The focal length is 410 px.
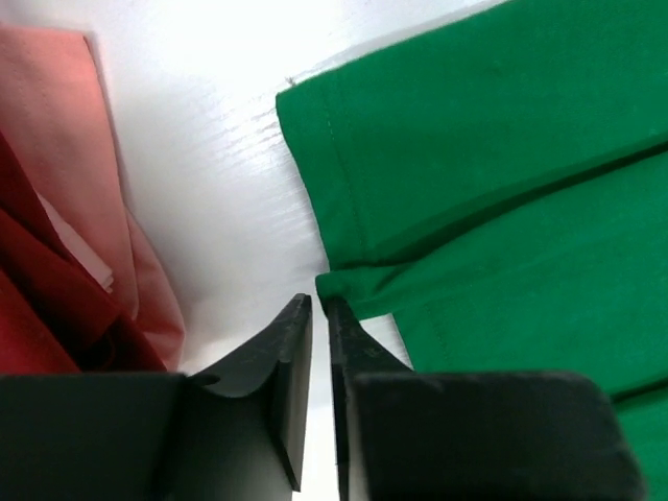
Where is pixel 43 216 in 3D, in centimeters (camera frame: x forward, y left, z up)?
(12.3, 9.0, 1.2)

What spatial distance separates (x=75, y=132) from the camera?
0.142 metres

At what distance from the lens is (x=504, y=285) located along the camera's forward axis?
6.07 inches

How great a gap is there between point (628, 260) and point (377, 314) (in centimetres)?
9.3

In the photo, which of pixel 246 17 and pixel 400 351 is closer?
pixel 246 17

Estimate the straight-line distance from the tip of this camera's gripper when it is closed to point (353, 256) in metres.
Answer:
0.020

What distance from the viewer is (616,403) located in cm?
17.4

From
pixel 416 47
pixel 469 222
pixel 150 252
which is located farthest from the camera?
pixel 150 252

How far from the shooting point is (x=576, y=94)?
0.122m

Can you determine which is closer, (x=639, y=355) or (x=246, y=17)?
(x=246, y=17)

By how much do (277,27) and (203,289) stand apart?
4.10 inches

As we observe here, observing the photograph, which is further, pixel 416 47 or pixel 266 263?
pixel 266 263

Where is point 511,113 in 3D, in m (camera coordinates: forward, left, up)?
(0.125, -0.054, 0.044)

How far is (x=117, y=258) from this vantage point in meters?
0.157

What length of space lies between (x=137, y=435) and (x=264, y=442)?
3.7 centimetres

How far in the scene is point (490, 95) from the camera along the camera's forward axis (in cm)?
12.3

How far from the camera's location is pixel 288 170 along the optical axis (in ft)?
0.483

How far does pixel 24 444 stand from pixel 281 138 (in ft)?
0.411

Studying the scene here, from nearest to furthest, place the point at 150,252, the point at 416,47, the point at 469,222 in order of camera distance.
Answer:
the point at 416,47
the point at 469,222
the point at 150,252

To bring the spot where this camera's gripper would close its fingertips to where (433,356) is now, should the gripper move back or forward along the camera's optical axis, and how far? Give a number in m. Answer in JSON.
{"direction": "forward", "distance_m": 0.022}

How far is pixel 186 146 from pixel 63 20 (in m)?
0.054

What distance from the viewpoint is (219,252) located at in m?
0.164

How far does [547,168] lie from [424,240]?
4.6 centimetres

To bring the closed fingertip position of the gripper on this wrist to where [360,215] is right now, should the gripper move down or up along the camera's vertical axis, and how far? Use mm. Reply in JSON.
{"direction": "up", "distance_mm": 30}

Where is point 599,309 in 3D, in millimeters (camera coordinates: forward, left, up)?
(155, -101, -20)

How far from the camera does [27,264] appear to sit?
113 millimetres

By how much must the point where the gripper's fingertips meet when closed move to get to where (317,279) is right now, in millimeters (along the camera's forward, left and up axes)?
(3, 1, 8)
